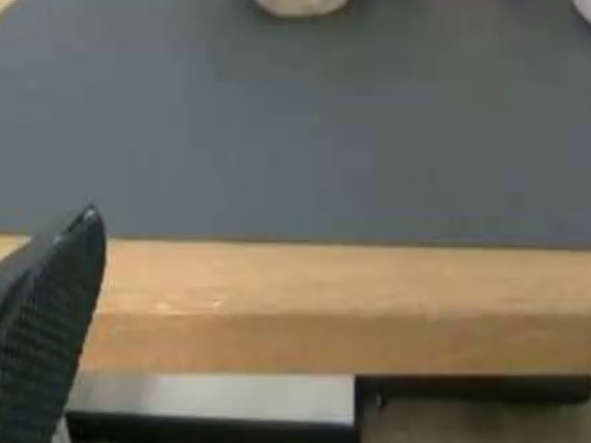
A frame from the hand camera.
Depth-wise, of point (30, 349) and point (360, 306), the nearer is point (30, 349).
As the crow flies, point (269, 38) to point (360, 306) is 218 mm.
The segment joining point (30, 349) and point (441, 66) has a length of 302 mm.
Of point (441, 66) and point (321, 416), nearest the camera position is point (441, 66).
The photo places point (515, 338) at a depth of 215 mm.
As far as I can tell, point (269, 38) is 403 mm from the camera.
